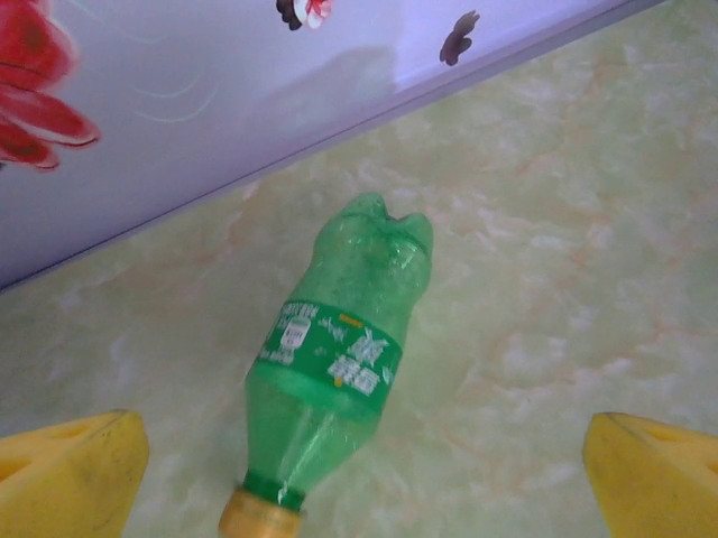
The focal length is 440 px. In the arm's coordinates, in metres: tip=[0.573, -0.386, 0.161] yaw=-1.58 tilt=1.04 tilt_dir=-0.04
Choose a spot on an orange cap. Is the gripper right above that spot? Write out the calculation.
Orange cap: pixel (256, 519)
Going straight down, the gripper lands at: (352, 470)
Offset right in the image ≈ -0.036 m
Offset up in the image ≈ -0.021 m
Image right, in the arm's axes = (cos(yaw), sin(yaw)) = (cos(-1.58), sin(-1.58)) = (-0.009, -1.000)
Image up, in the arm's axes = (-sin(yaw), cos(yaw)) = (1.000, -0.009)
Move = offset right × image right + offset up × image up = -0.036 × (-0.009, -1.000) + (-0.021) × (1.000, -0.009) = (-0.021, 0.036) m
Target = tip + move = (0.573, -0.386) + (-0.021, 0.036) = (0.552, -0.350) m
Length of the move = √((-0.021)² + 0.036²) = 0.042 m
Lined up (within 0.02 m)? 0.042 ≥ 0.02, so no
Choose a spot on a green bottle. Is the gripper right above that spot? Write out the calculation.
Green bottle: pixel (333, 359)
Going straight down, the gripper lands at: (352, 470)
Offset right in the image ≈ -0.009 m
Offset up in the image ≈ 0.034 m
Image right, in the arm's axes = (cos(yaw), sin(yaw)) = (cos(-1.58), sin(-1.58)) = (-0.009, -1.000)
Image up, in the arm's axes = (-sin(yaw), cos(yaw)) = (1.000, -0.009)
Move = offset right × image right + offset up × image up = -0.009 × (-0.009, -1.000) + 0.034 × (1.000, -0.009) = (0.034, 0.009) m
Target = tip + move = (0.573, -0.386) + (0.034, 0.009) = (0.607, -0.377) m
Length of the move = √(0.034² + 0.009²) = 0.035 m
Lined up (within 0.02 m)? 0.035 ≥ 0.02, so no
